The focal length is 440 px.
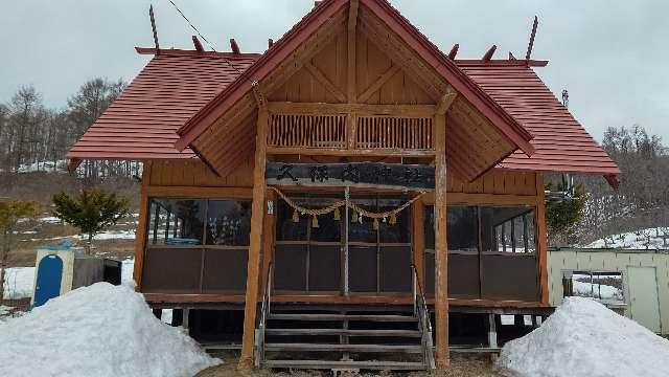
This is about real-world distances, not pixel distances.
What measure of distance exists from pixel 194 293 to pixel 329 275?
302 cm

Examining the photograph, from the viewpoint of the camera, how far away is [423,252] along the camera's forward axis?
10.1m

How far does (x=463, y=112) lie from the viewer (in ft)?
26.2

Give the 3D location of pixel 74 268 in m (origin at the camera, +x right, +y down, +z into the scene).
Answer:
(-5.83, 1.80, 9.95)

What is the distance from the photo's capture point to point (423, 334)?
299 inches

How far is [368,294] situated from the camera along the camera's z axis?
33.2 feet

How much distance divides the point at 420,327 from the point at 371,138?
361 centimetres

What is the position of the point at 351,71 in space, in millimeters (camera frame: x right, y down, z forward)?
(316, -2134, 8117)

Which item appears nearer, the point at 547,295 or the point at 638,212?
the point at 547,295

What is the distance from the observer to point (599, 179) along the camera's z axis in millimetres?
60656

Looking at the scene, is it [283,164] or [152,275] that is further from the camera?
[152,275]

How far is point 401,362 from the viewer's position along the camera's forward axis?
24.0 feet

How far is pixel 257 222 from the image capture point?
7602 millimetres

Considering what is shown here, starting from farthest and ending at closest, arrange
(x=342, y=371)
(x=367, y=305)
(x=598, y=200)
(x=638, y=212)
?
(x=598, y=200), (x=638, y=212), (x=367, y=305), (x=342, y=371)

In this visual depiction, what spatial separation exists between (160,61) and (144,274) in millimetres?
6632

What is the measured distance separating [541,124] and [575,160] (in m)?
1.58

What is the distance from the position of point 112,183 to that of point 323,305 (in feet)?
161

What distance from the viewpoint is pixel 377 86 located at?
8156 mm

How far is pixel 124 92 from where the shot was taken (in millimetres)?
11727

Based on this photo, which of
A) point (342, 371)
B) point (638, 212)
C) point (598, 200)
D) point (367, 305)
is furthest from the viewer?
point (598, 200)

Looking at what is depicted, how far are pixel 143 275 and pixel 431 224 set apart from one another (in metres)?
6.62

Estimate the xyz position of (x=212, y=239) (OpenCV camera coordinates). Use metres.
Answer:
(-2.79, 1.16, 10.14)
